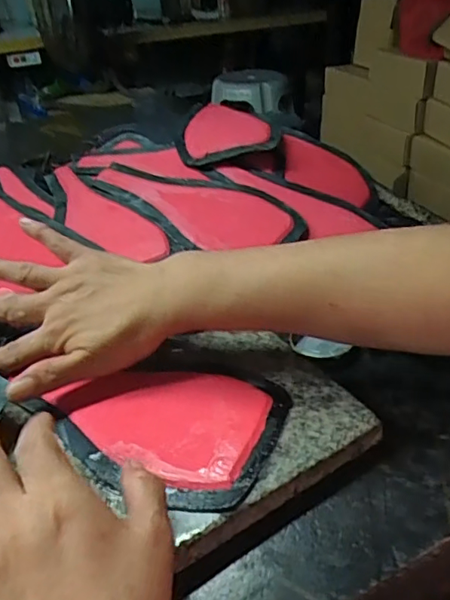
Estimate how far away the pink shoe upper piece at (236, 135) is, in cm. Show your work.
Edge pixels: (180, 154), (279, 129)
Real size: about 11.5 cm
Apparent size = sqrt((279 - 180)^2 + (154 - 129)^2) = 102 px
Focal length: about 550 px
Distance = focal length * real size / apparent size = 550 * 11.5 / 102 = 62.0 cm
